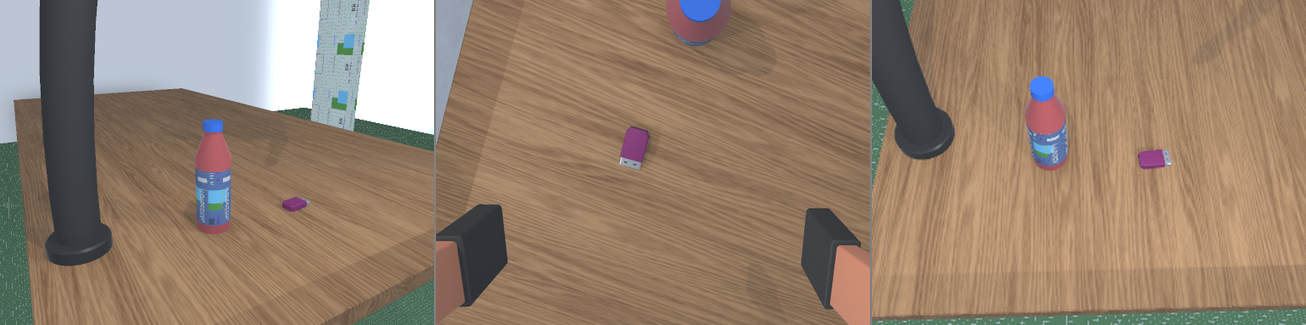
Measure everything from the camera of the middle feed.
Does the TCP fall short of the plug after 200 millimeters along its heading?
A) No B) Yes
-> B) Yes
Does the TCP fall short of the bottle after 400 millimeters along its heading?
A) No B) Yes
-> A) No
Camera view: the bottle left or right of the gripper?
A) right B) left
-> A) right
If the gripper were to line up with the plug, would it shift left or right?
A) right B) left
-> B) left
